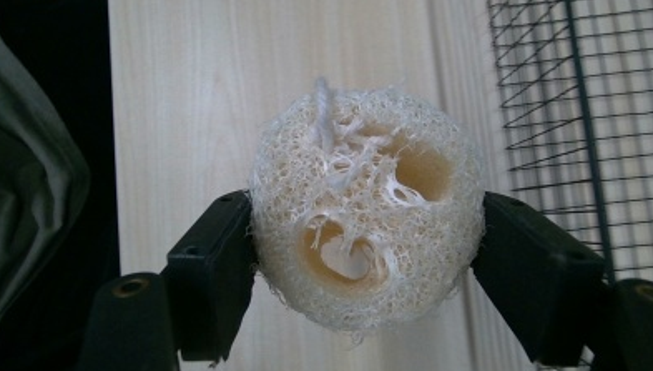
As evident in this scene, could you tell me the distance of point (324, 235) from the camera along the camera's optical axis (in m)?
0.086

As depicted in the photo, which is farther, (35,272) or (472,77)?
(35,272)

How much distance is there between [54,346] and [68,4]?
0.315 m

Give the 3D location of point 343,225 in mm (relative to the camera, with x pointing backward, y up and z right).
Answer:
(-83, -9, 4)

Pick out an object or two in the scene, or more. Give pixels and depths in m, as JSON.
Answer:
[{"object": "loofah", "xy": [366, 212], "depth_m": 0.083}]

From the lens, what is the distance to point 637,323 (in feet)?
0.180

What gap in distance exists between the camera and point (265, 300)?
0.724 ft

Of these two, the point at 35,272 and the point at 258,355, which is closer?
the point at 258,355

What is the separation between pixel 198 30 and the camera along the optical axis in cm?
23.7

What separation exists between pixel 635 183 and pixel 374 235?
0.223 meters

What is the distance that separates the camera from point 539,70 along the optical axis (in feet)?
0.739

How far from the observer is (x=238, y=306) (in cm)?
8.2

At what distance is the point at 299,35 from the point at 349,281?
7.55 inches

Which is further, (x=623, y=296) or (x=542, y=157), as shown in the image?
(x=542, y=157)

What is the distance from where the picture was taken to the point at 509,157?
222 millimetres

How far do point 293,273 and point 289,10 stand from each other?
202mm

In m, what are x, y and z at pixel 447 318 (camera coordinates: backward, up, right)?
(-0.215, -0.080, 0.073)

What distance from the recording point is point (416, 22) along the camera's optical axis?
0.232 m
